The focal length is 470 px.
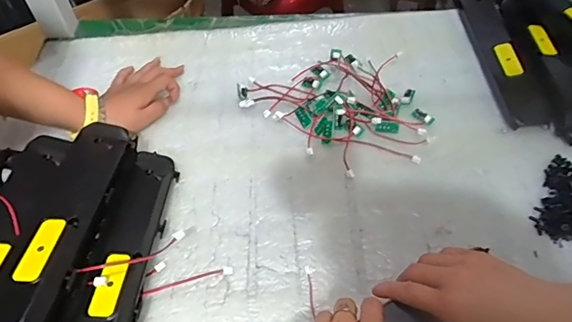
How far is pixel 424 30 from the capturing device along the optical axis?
0.676 metres

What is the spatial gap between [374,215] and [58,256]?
30.5 cm

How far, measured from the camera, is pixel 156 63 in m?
0.654

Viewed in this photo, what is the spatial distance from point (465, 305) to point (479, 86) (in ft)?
1.058

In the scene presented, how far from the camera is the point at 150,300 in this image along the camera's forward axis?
1.508 ft

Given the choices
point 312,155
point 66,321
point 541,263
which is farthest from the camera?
point 312,155

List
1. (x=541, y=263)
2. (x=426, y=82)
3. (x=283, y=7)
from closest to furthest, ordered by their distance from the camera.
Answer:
1. (x=541, y=263)
2. (x=426, y=82)
3. (x=283, y=7)

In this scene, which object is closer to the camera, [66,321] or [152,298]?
[66,321]

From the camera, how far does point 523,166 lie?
51.6cm

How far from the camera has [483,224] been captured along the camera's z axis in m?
0.488

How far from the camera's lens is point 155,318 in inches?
17.75

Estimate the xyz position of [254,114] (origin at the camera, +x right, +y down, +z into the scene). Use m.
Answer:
(-0.040, -0.059, 0.595)

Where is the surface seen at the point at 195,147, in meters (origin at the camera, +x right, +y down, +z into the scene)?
(-0.109, -0.016, 0.569)

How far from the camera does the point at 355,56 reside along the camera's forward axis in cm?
65.9

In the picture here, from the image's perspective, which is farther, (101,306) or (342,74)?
(342,74)

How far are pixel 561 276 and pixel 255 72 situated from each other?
1.434 ft

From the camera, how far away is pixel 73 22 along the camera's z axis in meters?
0.725

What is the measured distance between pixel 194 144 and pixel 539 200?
0.398 meters

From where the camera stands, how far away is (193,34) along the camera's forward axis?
0.696 m

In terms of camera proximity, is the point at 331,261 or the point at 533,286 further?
the point at 331,261

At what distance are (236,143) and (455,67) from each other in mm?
309

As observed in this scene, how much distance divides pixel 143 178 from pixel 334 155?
0.216 m

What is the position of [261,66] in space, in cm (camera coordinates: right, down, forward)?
(-3.4, -13.1, 65.0)
